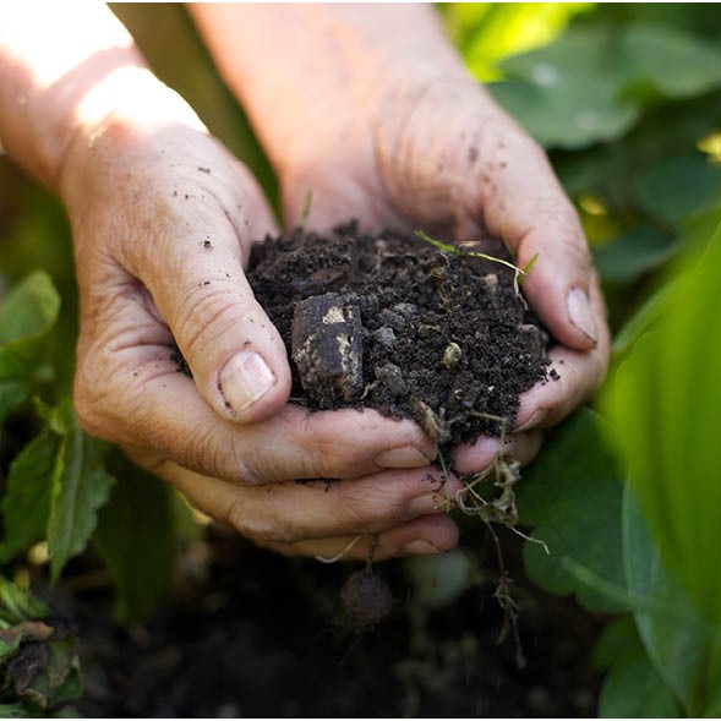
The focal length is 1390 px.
Compute the depth of the dark soil clump in camera coordinates. Tell me briefly.
The camera sees the dark soil clump at a depth of 47.6 centimetres.

Actual length of the dark soil clump, please. Tell me briefly.
Along its longest axis, the dark soil clump measures 10.8 centimetres.

